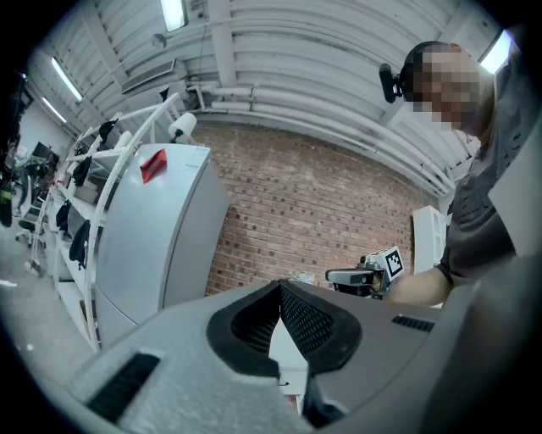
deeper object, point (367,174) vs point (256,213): point (367,174)
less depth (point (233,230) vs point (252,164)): point (233,230)
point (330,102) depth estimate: 36.7 inches
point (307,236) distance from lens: 41.2 inches
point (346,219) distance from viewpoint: 43.7 inches
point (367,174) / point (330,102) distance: 35.1 inches
